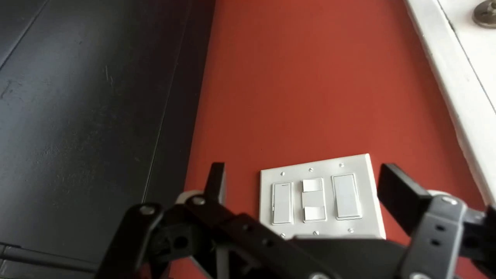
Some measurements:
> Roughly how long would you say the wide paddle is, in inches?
2.4
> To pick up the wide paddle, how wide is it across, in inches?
1.2
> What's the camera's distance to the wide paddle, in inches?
15.2
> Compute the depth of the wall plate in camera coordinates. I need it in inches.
16.6
